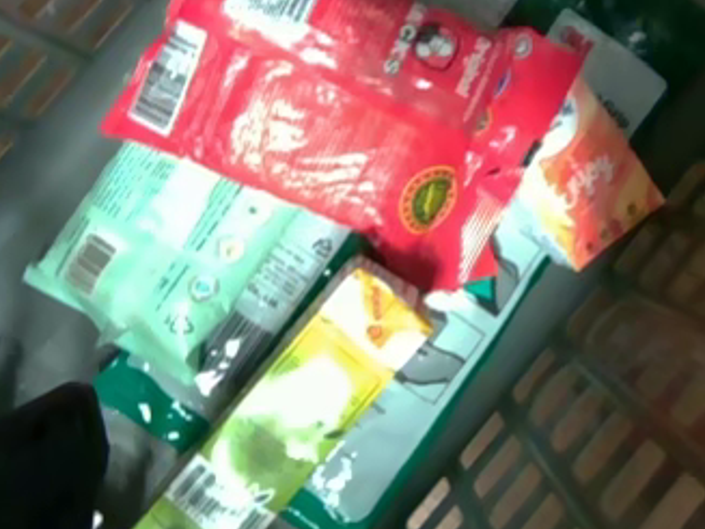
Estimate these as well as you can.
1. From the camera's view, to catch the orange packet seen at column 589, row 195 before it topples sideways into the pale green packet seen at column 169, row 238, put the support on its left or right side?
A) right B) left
B
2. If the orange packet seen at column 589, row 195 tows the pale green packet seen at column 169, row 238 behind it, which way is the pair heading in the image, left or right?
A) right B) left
A
